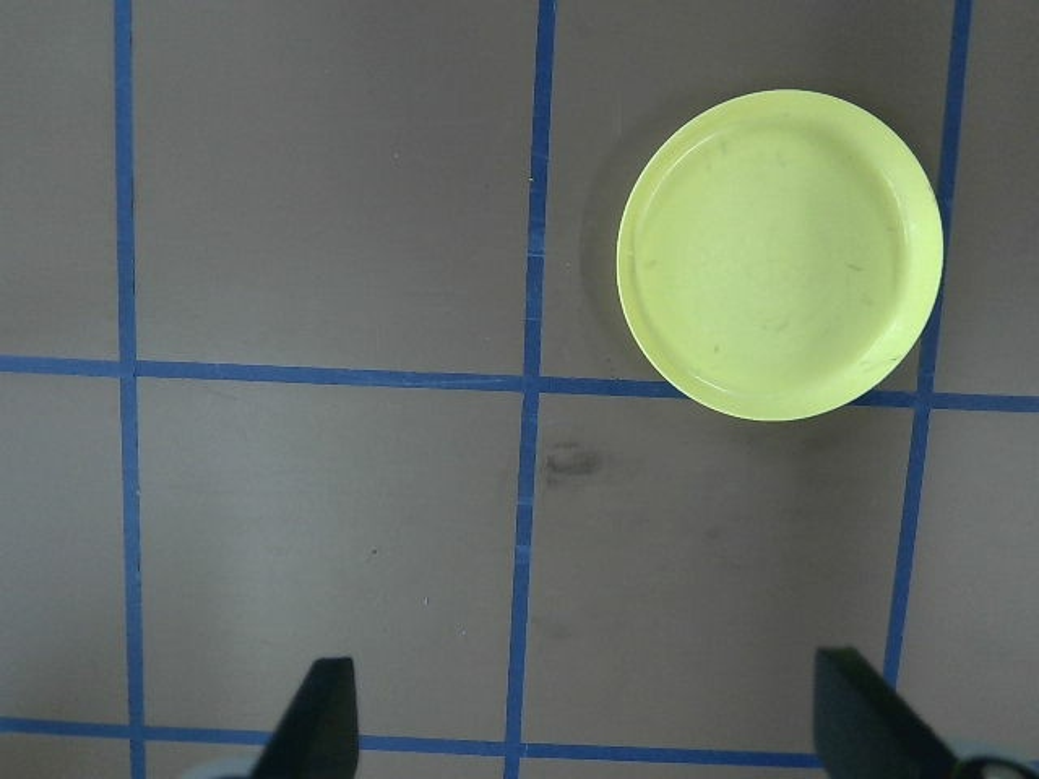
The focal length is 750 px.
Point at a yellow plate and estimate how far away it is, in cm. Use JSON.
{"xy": [781, 239], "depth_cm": 44.0}
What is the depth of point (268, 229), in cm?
44.4
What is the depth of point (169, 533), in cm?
47.0
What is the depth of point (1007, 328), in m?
0.45
